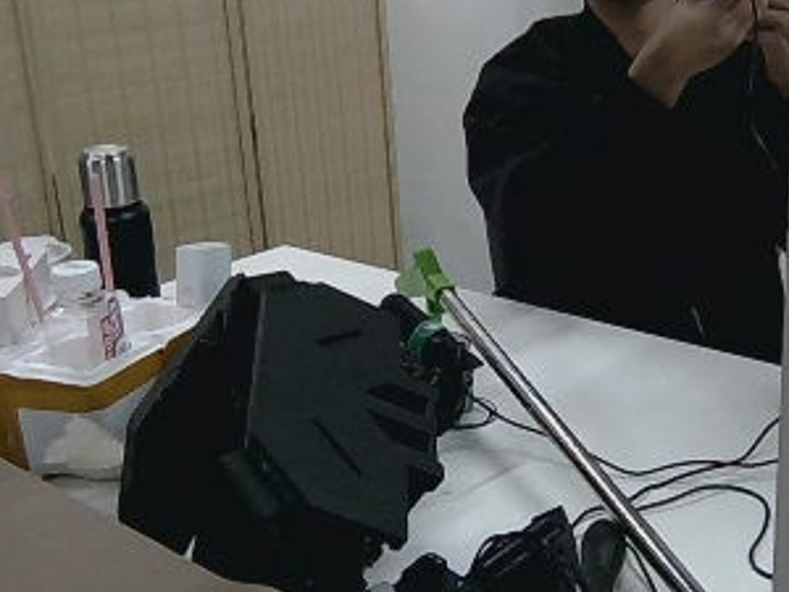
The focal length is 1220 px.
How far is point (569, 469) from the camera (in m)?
1.056
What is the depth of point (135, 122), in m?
2.153
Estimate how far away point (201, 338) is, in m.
0.978
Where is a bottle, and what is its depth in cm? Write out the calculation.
Pixel: (130, 235)
Endpoints: (83, 227), (148, 216)
Apparent size = √((148 - 83)² + (227 - 216)²) = 66 px
Real size ≈ 6.5 cm
Depth = focal length · real size / apparent size = 1220 · 6.5 / 66 = 120.2 cm
